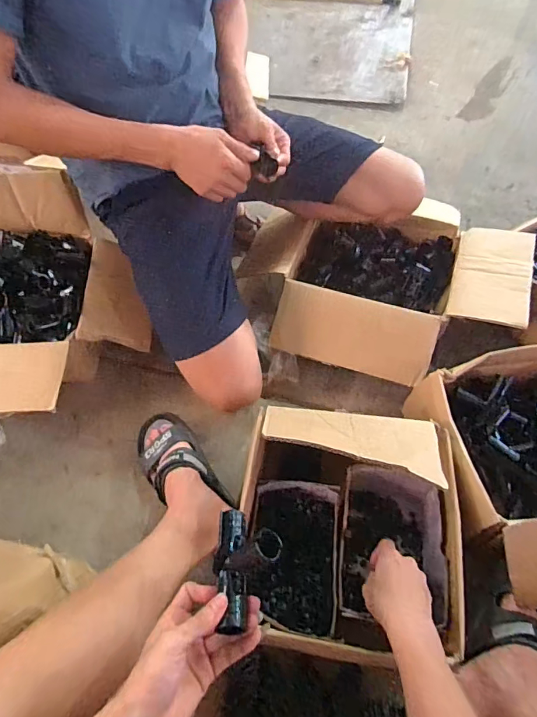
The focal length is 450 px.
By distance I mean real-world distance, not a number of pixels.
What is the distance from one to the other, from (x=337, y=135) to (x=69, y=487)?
2.691 ft

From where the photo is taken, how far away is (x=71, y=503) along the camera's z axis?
0.792 m

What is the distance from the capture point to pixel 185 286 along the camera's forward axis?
0.794 metres

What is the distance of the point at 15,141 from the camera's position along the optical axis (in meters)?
0.657

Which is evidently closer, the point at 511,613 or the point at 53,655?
the point at 53,655

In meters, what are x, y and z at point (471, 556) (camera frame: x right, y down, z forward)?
(0.293, 0.285, 0.654)

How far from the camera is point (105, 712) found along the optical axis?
39.4 centimetres

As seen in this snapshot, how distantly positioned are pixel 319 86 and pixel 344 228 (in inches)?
35.68

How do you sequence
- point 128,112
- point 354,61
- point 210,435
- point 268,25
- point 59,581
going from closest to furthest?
point 59,581 → point 128,112 → point 210,435 → point 354,61 → point 268,25

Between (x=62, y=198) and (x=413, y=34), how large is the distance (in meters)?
1.703

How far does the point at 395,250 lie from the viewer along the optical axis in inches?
40.21

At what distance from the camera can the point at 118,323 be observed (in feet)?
2.877

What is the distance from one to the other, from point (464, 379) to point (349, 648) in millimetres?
499

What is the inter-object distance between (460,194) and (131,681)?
1.334m

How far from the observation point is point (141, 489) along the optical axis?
2.587 feet

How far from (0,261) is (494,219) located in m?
1.171

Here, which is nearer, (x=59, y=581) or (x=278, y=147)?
(x=59, y=581)

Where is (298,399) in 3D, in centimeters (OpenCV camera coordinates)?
(5.9, 8.1, 88.7)

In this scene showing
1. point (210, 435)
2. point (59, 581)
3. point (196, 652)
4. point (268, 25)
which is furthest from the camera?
point (268, 25)

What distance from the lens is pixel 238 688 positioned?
62.7 centimetres

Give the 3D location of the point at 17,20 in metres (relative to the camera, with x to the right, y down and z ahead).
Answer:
(-0.313, -0.421, 0.560)

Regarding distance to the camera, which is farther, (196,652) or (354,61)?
(354,61)

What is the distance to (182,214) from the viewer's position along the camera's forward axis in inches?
30.41
